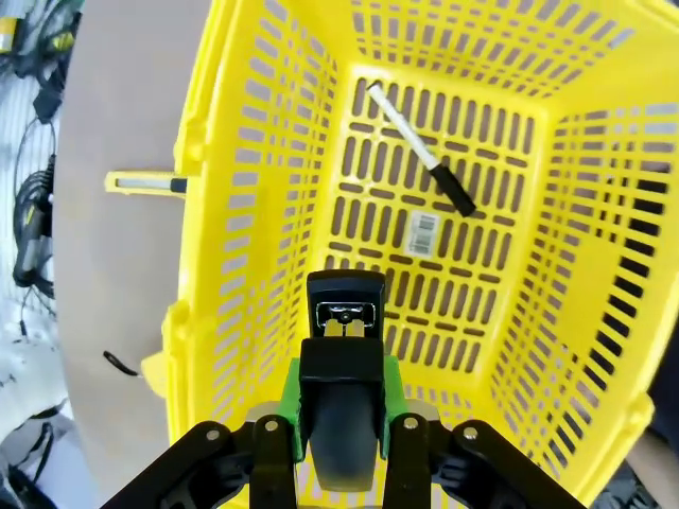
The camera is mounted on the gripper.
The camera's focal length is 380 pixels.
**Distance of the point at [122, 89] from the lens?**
About 34 cm

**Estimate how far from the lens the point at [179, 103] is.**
About 34 cm

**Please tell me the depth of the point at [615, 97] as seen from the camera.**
About 19 cm

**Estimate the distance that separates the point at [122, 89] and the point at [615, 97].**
About 45 cm

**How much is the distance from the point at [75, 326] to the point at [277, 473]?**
About 48 cm

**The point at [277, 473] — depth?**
About 8 cm

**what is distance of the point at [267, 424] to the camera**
About 10 cm

